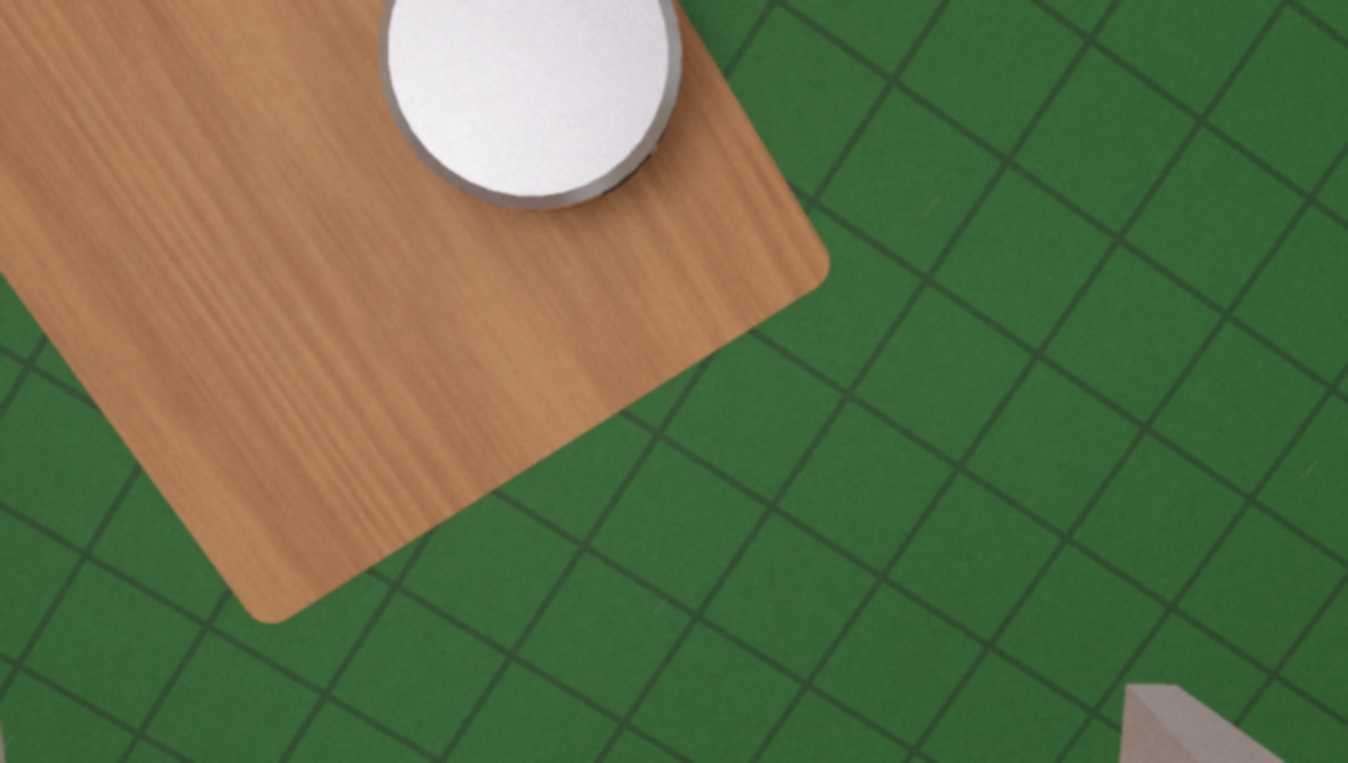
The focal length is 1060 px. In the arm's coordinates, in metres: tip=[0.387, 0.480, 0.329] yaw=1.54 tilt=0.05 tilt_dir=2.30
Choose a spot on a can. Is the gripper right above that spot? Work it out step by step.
Can: at (531, 92)
Spot straight below the gripper: (614, 375)
Error right in the picture ≈ -0.023 m
Error up in the picture ≈ 0.084 m
Picture right, in the arm's axes = (cos(yaw), sin(yaw)) = (cos(1.54), sin(1.54)) = (0.031, 1.000)
Picture up, in the arm's axes = (-sin(yaw), cos(yaw)) = (-1.000, 0.031)
Move = error right * picture right + error up * picture up = -0.023 * (0.031, 1.000) + 0.084 * (-1.000, 0.031) = (-0.085, -0.020) m
Target = tip + move = (0.387, 0.480) + (-0.085, -0.020) = (0.302, 0.460) m
Distance to move = sqrt((-0.085)^2 + (-0.020)^2) = 0.087 m
Lined up (within 0.02 m)? 0.087 >= 0.02, so no
